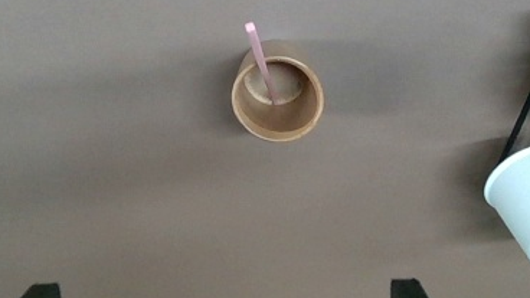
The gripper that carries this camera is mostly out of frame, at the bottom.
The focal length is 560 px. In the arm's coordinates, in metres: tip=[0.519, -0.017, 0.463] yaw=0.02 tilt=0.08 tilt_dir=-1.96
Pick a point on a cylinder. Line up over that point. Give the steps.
Cylinder: pixel (278, 98)
Going straight down, the gripper lands at: (262, 74)
Gap right in the image ≈ 0.015 m
Gap up in the image ≈ -0.038 m
Image right, in the arm's axes = (cos(yaw), sin(yaw)) = (cos(0.02), sin(0.02)) = (1.000, 0.020)
Image up, in the arm's axes = (-sin(yaw), cos(yaw)) = (-0.020, 1.000)
Move = gap right × image right + gap up × image up = 0.015 × (1.000, 0.020) + (-0.038) × (-0.020, 1.000) = (0.016, -0.038) m
Target = tip + move = (0.519, -0.017) + (0.016, -0.038) = (0.535, -0.055) m
Distance to move = √(0.016² + (-0.038)²) = 0.041 m
Already lined up (within 0.02 m)? 0.041 ≥ 0.02, so no
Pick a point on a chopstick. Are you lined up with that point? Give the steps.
Chopstick: pixel (259, 56)
Going straight down, the gripper lands at: (262, 74)
Gap right in the image ≈ -0.003 m
Gap up in the image ≈ 0.017 m
Image right, in the arm's axes = (cos(yaw), sin(yaw)) = (cos(0.02), sin(0.02)) = (1.000, 0.020)
Image up, in the arm's axes = (-sin(yaw), cos(yaw)) = (-0.020, 1.000)
Move = gap right × image right + gap up × image up = -0.003 × (1.000, 0.020) + 0.017 × (-0.020, 1.000) = (-0.003, 0.017) m
Target = tip + move = (0.519, -0.017) + (-0.003, 0.017) = (0.516, 0.000) m
Distance to move = √((-0.003)² + 0.017²) = 0.017 m
Lined up (within 0.02 m)? 0.017 < 0.02, so yes
